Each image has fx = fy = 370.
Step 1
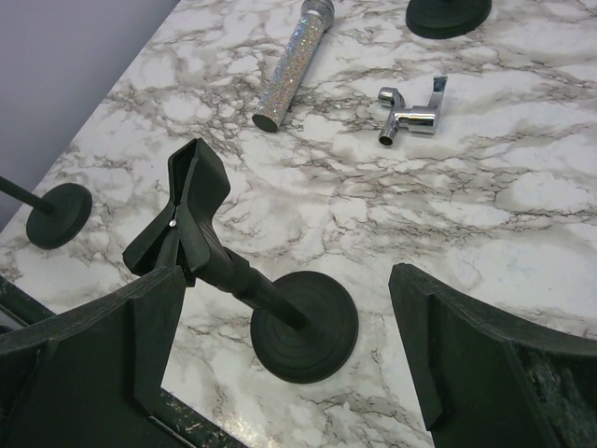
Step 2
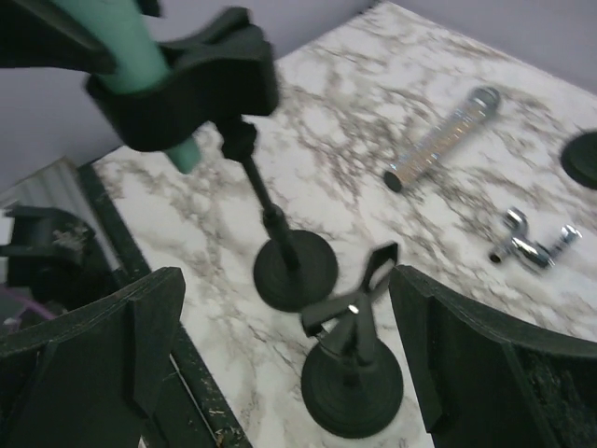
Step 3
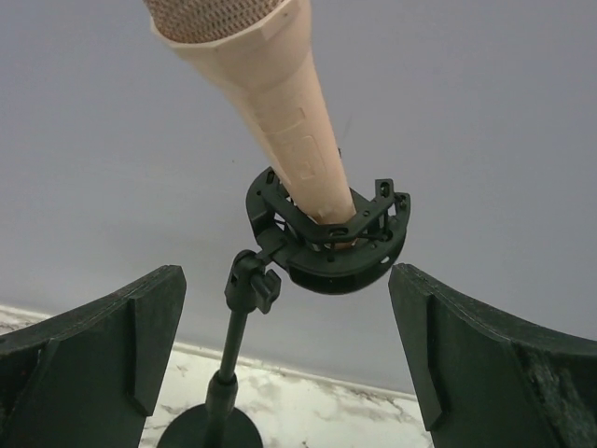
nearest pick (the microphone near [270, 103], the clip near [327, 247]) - The microphone
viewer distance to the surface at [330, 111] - 0.296 meters
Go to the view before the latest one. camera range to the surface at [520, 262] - 0.447 meters
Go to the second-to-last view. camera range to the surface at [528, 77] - 0.624 meters
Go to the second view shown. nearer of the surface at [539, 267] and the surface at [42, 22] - The surface at [42, 22]
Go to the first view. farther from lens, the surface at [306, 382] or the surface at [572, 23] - The surface at [572, 23]
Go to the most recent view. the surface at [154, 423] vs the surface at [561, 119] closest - The surface at [561, 119]
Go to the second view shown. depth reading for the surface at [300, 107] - 0.649 meters
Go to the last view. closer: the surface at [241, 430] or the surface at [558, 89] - The surface at [558, 89]
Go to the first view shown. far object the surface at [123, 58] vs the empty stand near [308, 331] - The surface at [123, 58]
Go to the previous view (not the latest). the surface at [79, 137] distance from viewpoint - 0.641 meters
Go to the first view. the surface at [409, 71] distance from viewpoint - 0.479 meters
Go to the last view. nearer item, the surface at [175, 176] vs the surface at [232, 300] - The surface at [232, 300]
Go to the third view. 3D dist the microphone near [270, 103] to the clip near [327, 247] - 0.104 meters
